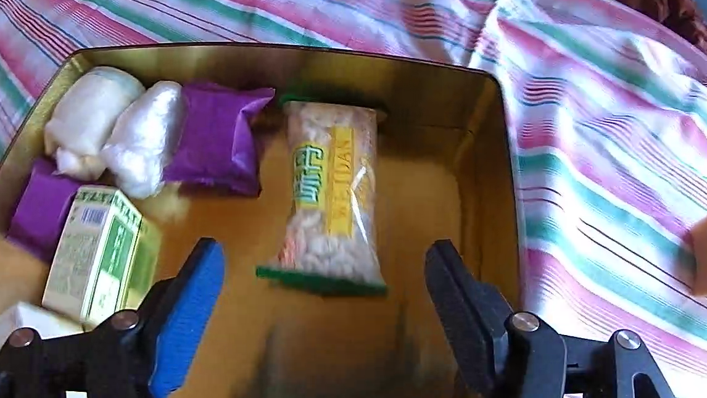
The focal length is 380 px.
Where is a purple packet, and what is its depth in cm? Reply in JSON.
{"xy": [218, 153], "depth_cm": 19.7}
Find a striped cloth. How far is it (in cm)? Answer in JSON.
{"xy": [632, 137], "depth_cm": 21.0}
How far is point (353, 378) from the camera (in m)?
0.15
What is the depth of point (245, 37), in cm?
28.1
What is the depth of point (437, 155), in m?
0.21
